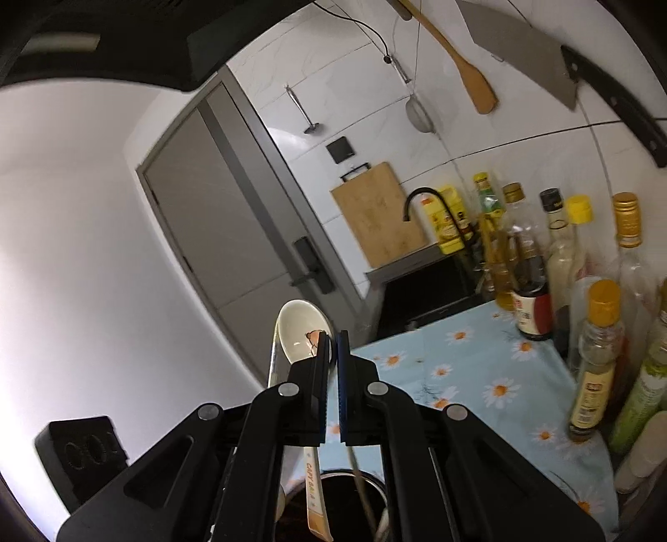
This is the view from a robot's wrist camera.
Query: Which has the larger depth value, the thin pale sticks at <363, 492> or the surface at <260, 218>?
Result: the surface at <260, 218>
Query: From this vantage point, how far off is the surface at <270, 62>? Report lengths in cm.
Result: 83.2 cm
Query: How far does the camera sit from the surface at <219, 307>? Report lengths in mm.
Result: 1454 mm
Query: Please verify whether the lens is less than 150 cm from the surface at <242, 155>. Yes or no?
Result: yes
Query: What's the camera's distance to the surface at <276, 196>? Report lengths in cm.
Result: 110.0 cm
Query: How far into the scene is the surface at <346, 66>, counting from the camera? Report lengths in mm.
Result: 776 mm
